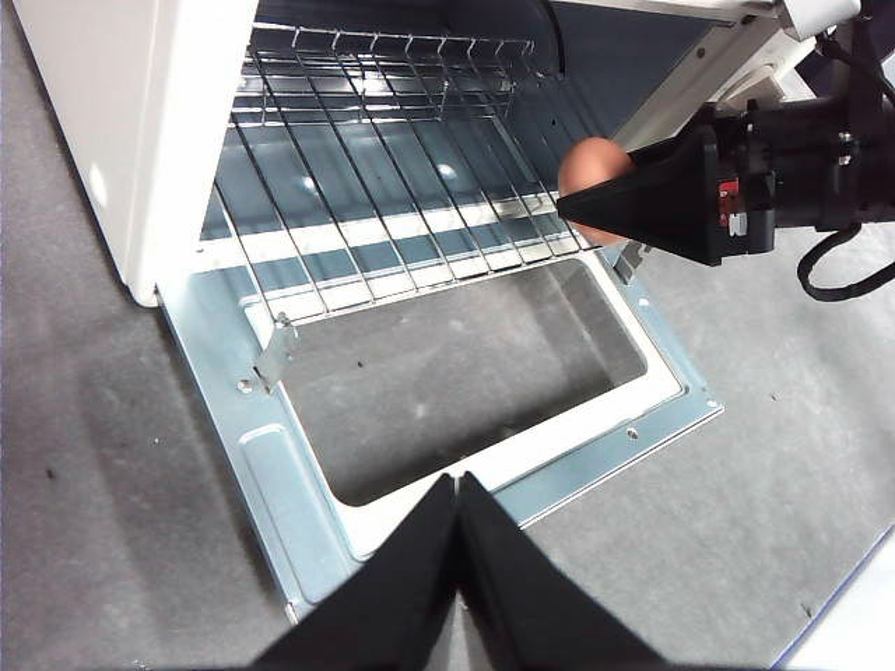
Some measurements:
- I need the approach-axis distance from the fingertips to the egg at pixel (597,164). A rough figure will do.
- Estimated 239 mm.
- Is the egg at pixel (597,164) leftward or rightward of the gripper?
- Easy: right.
- how far up or down should you move the gripper, in its own frame, to line up on the egg at pixel (597,164)? A rough figure will do.
- That's 39 mm up, gripper frame.
